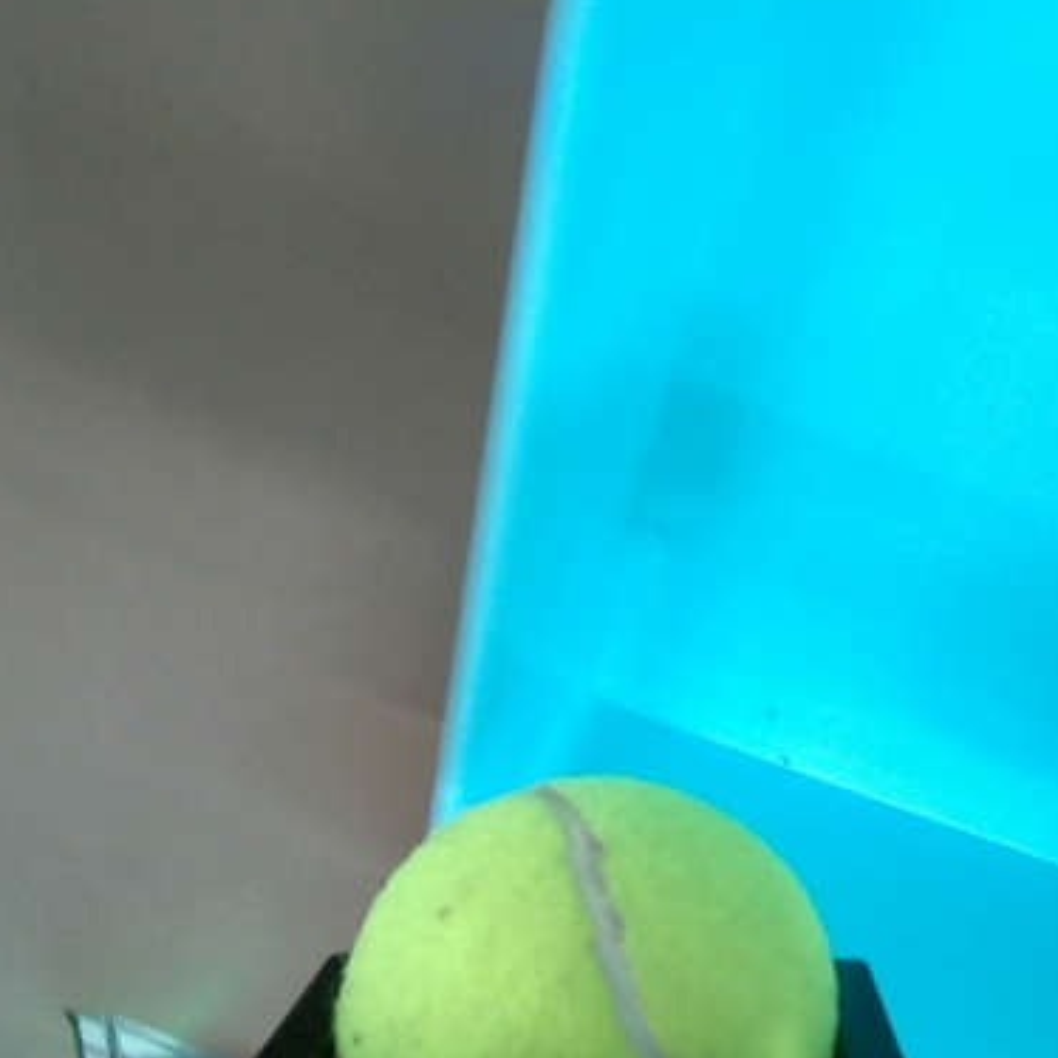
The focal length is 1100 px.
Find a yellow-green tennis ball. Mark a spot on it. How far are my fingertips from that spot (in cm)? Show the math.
Where the fingertips would meet: at (605, 1011), depth ≈ 16.4 cm
Yellow-green tennis ball: at (586, 1002), depth ≈ 11.4 cm
Ahead = object depth - fingertip depth = 11.4 - 16.4 = -5.0 cm
Right of the fingertips ≈ 0.1 cm
Down from the fingertips ≈ -1.9 cm
Distance = sqrt(ahead^2 + right^2 + down^2) = sqrt((-5.0)^2 + 0.1^2 + (-1.9)^2) = 5.3 cm
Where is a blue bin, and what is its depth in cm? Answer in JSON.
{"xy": [1031, 482], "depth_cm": 27.4}
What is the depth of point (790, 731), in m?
0.342
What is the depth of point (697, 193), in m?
0.235
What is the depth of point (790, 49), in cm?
22.4
